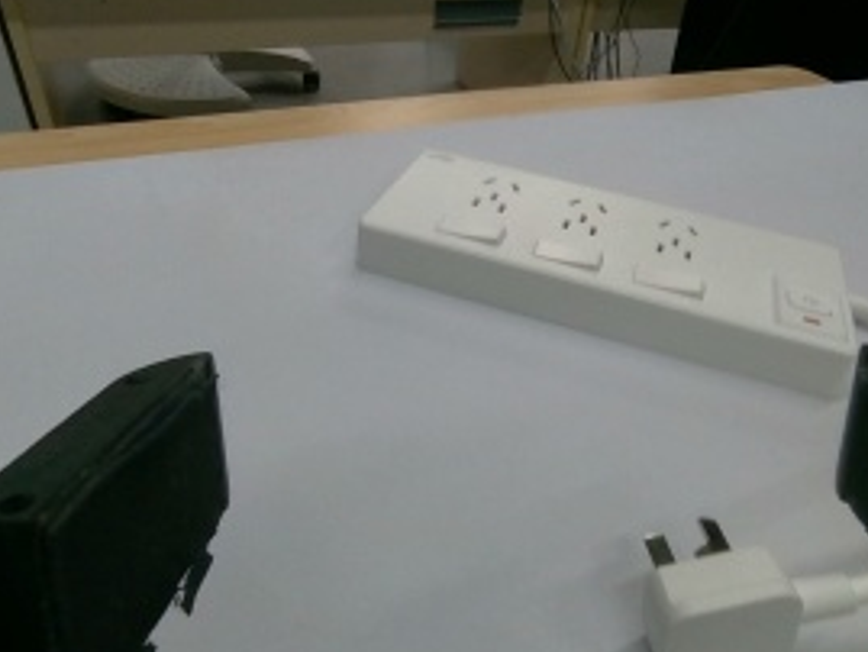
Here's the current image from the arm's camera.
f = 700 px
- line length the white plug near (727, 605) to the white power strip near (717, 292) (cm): 16
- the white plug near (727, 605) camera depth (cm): 17
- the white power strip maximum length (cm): 21
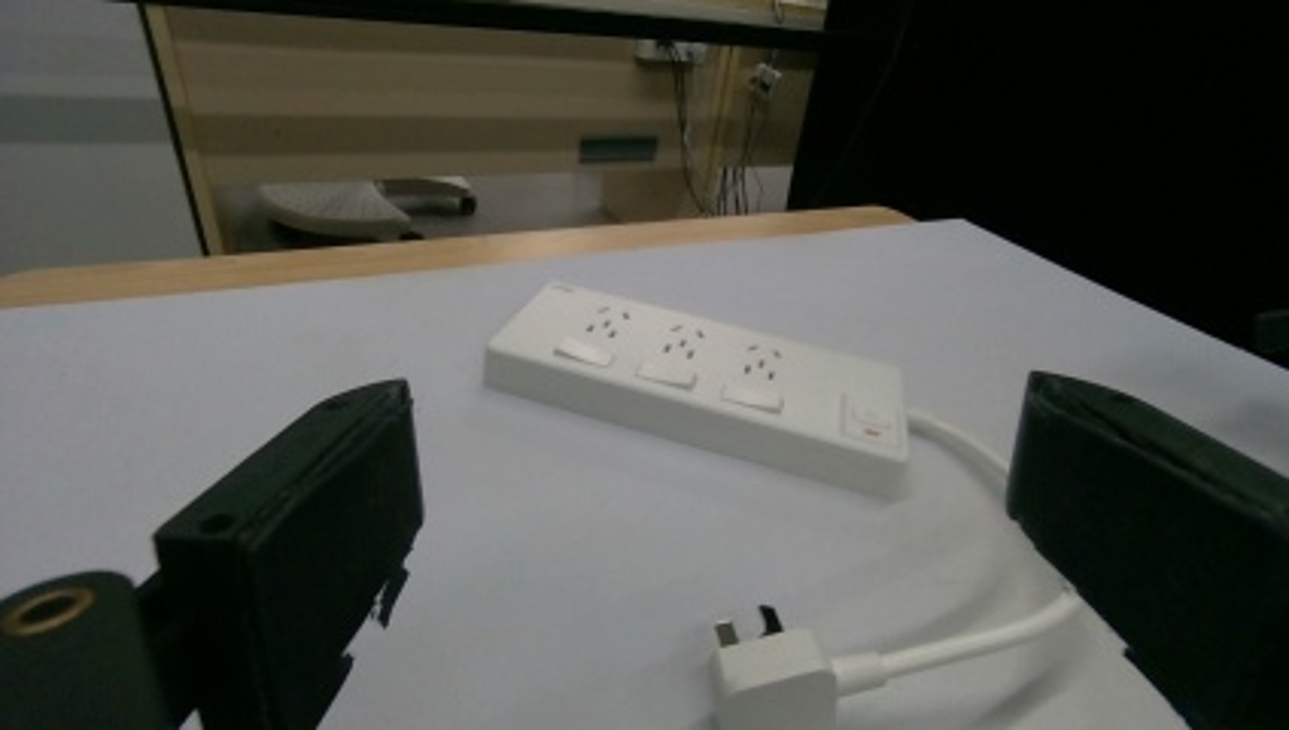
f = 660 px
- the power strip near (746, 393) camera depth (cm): 33
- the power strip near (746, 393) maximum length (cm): 21
